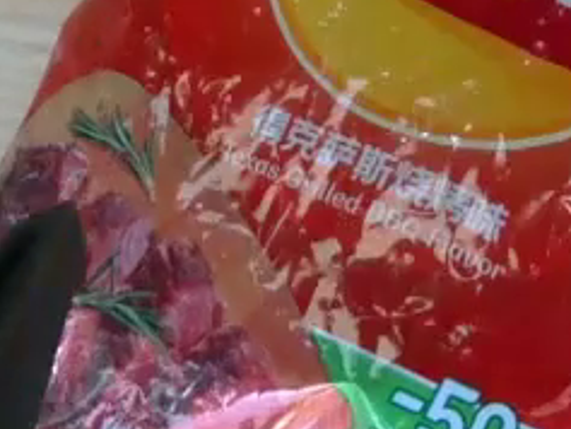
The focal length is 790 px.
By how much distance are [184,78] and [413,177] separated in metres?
0.042

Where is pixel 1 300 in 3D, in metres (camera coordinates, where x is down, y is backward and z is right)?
(0.011, -0.098, -0.035)

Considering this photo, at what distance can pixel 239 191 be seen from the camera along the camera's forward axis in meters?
0.130

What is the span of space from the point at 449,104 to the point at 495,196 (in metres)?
0.017

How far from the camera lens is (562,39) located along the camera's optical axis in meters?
0.137

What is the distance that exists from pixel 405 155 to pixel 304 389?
4.1 centimetres

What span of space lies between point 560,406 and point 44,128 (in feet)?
0.331

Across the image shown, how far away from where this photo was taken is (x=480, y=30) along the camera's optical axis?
0.138 m

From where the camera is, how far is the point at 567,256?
12.5cm

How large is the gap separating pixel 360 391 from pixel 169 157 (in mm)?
50

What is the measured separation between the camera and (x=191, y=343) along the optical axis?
0.128 meters

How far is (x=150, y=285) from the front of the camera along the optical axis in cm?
13.1

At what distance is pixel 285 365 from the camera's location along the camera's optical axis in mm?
125

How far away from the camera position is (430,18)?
138 mm

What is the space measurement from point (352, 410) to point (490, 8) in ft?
0.243

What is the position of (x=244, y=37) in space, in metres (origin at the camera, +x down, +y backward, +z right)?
(-0.030, -0.135, -0.006)

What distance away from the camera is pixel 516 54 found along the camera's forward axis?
0.448ft

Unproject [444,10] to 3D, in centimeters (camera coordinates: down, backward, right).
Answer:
(-3.6, -13.9, 2.8)
